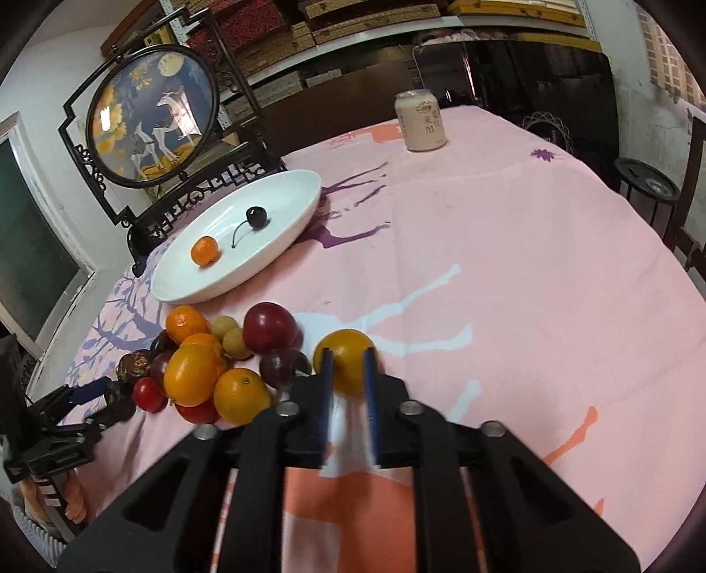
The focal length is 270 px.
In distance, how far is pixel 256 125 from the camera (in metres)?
0.44

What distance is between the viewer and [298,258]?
259 mm

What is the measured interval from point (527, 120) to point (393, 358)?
1182 mm

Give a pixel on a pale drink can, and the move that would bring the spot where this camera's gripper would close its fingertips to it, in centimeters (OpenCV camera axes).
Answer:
[422,120], offset (10.2, -27.0, 18.8)

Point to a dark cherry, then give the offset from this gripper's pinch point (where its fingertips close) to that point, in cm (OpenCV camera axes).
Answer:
(257,217), offset (-11.7, -12.5, 19.3)

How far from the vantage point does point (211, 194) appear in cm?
49.5

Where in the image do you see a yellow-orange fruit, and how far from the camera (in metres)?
[347,364], 0.128 metres

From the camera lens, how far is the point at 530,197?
7.81 inches

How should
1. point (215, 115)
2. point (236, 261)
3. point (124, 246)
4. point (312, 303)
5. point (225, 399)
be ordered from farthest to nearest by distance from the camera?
point (124, 246) > point (215, 115) > point (236, 261) > point (312, 303) > point (225, 399)

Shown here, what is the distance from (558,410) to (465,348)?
0.212ft

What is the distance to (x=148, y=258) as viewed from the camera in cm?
48.9

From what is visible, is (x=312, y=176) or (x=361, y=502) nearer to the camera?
(x=361, y=502)

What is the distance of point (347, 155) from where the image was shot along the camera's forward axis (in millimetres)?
439

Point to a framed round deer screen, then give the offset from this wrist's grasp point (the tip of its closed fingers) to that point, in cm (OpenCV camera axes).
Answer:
[152,117], offset (-38.4, -36.9, 21.6)

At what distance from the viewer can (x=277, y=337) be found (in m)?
0.17

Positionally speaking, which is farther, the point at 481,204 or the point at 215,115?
the point at 215,115

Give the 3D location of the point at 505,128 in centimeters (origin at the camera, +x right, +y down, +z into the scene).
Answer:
(25.3, -25.6, 32.9)

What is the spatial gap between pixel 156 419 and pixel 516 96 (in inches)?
104.08

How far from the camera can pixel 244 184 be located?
1.666ft

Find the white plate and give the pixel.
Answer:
[305, 207]

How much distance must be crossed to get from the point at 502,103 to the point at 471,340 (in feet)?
8.47

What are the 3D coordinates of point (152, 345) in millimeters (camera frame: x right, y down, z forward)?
(-178, 53, 196)
